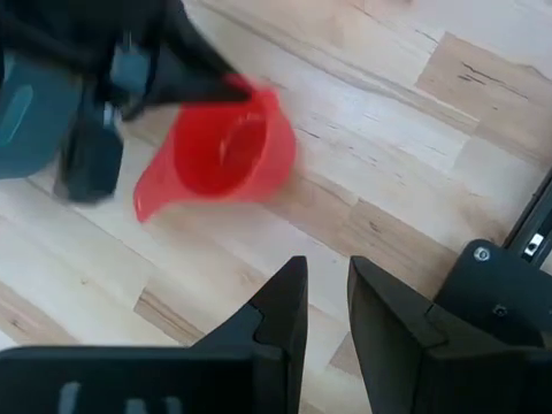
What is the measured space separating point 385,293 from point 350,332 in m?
0.22

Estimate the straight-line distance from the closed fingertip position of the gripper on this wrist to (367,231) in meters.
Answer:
0.18

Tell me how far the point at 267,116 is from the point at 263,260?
0.387 feet

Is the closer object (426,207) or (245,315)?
(245,315)

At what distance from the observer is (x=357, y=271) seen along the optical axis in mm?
91

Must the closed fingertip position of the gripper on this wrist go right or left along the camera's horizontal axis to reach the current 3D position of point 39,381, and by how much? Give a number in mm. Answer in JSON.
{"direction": "left", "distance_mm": 38}

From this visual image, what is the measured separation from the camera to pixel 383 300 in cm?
7.5

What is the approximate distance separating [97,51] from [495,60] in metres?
0.26

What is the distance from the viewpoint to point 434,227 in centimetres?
26.7

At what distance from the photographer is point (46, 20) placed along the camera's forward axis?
17.9 centimetres

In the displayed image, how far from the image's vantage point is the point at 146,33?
0.20 meters

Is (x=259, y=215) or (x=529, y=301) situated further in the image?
(x=259, y=215)

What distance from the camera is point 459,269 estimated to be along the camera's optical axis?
0.782ft

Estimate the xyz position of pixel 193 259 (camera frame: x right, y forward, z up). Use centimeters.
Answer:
(-6.7, 31.0, -4.3)

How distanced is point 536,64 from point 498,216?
0.11 meters

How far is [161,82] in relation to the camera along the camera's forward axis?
21.5 centimetres

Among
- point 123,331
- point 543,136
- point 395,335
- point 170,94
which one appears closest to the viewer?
point 395,335

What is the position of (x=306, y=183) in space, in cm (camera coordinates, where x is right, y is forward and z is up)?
(2.4, 28.9, 1.8)

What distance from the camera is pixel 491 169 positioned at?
0.847 ft

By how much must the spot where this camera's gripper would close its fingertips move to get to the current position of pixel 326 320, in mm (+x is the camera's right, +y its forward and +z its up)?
(23, 177, -68)

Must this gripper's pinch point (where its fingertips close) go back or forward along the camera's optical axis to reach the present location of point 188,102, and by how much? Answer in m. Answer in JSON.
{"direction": "forward", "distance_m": 0.124}

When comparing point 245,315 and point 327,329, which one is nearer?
point 245,315

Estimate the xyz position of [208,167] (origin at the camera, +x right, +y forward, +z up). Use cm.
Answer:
(-4.9, 27.7, 2.9)

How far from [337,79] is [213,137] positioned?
4.09 inches

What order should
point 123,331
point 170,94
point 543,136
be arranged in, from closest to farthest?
point 170,94 < point 543,136 < point 123,331

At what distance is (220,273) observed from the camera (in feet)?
1.00

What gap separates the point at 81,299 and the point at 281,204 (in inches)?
7.84
